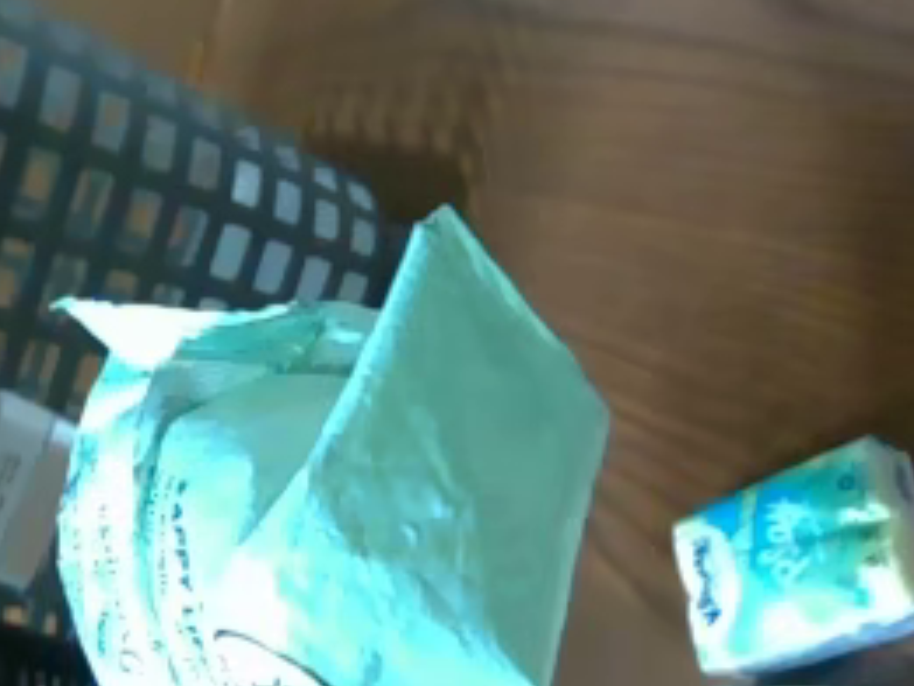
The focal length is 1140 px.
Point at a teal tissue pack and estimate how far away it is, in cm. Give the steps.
Location: (810, 558)
Edges: (777, 474), (836, 657)
Size in the image = sqrt((836 - 777)**2 + (657 - 474)**2) = 192 px
Physical size ~ 5.6 cm
Distance = focal length * physical size / size in the image = 1140 * 5.6 / 192 = 33.2 cm
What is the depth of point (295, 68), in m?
0.763
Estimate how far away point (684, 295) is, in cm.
43.0
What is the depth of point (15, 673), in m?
0.232
